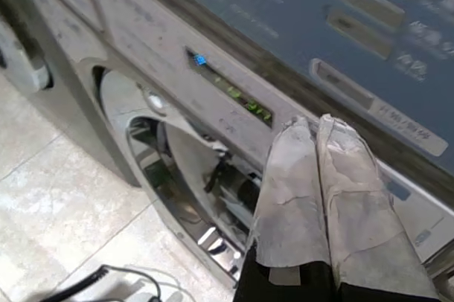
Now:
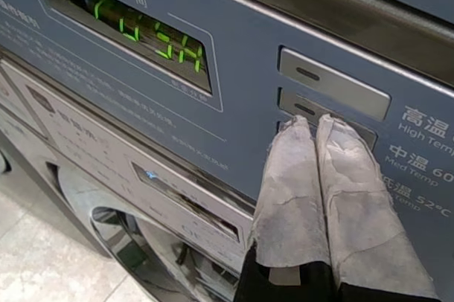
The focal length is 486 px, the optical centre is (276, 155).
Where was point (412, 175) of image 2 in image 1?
[443, 18]
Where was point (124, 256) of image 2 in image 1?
[151, 174]
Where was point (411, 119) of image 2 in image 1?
out of view
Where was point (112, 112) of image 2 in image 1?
out of view
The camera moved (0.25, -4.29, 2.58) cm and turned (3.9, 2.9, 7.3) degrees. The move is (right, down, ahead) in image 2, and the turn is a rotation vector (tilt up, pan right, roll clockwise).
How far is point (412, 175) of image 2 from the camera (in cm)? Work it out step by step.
Same point in image 1: (443, 18)
Lens distortion: small
With the camera's turn undone = (443, 18) rotated by (-3.9, -2.9, -7.3) degrees = (397, 37)
Parallax in y = 37 - 175 = -138 px
Pixels from centre = 37 - 155 = -118 px
Depth = (focal length * move down - pixels from centre * move ahead) / parallax = (486 * (-4.29) - (-118) * 2.58) / (-138) = (-2084.94 - (-304.44)) / (-138) = -1780.5 / (-138) = 12.9 cm
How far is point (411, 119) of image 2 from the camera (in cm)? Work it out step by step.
Same point in image 1: out of view, so can't triangulate
Depth by eye ≈ 11.1 cm
